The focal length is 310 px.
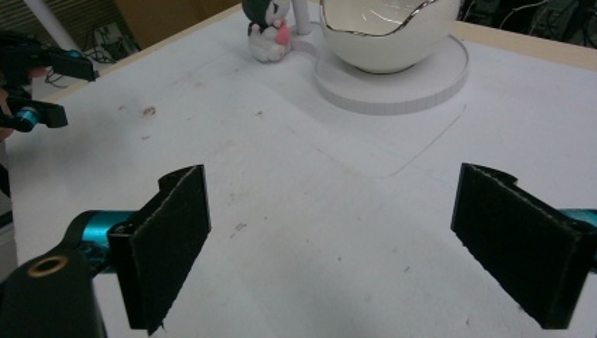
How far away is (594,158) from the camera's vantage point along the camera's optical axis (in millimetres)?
222

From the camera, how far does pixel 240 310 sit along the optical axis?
197 mm

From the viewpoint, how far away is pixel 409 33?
26.6cm

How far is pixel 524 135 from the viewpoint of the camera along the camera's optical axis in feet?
0.811

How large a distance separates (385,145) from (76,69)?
0.330m

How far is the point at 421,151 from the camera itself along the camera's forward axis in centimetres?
25.8

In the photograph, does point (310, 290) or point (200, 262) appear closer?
point (310, 290)

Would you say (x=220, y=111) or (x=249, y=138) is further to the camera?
(x=220, y=111)

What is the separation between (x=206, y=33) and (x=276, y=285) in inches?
18.92

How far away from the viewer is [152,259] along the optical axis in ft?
0.225

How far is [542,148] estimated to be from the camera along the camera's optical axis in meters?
0.236

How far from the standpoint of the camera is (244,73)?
408 mm

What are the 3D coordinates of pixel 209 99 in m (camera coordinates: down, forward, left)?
(-0.086, 0.382, 0.111)

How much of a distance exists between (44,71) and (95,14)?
6.904 ft

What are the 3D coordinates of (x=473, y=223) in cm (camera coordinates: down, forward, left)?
(1.6, 9.0, -5.2)

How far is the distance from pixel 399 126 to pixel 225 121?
0.604ft

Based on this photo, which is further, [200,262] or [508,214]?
[200,262]
